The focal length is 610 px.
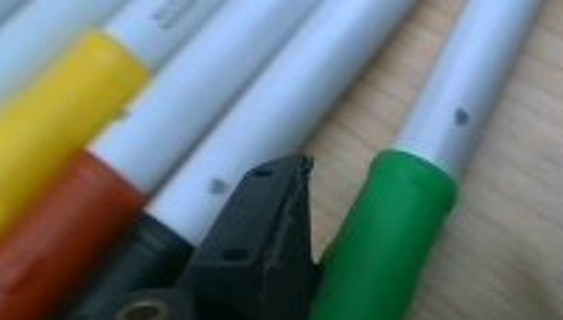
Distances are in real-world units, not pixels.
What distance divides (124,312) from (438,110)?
0.067 meters

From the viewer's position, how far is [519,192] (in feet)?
0.382

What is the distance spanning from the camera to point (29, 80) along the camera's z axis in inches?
5.09

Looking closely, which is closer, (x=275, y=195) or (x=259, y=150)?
(x=275, y=195)

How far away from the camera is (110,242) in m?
0.113

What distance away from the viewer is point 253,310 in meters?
0.068

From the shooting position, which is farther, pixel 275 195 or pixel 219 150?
pixel 219 150

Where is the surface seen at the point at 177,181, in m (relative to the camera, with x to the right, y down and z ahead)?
(-0.018, 0.004, 0.113)

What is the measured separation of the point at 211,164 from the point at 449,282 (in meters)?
0.050

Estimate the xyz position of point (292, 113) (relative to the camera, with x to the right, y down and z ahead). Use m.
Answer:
(0.002, -0.009, 0.115)

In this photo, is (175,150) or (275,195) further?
(175,150)

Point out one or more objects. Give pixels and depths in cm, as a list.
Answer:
- green marker (429, 155): 10.8 cm

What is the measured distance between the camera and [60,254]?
11.2cm

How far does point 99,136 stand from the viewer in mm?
119

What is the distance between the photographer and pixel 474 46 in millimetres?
115

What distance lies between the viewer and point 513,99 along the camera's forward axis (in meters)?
0.124

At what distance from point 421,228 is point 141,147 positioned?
53 mm

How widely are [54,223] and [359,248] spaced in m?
0.053
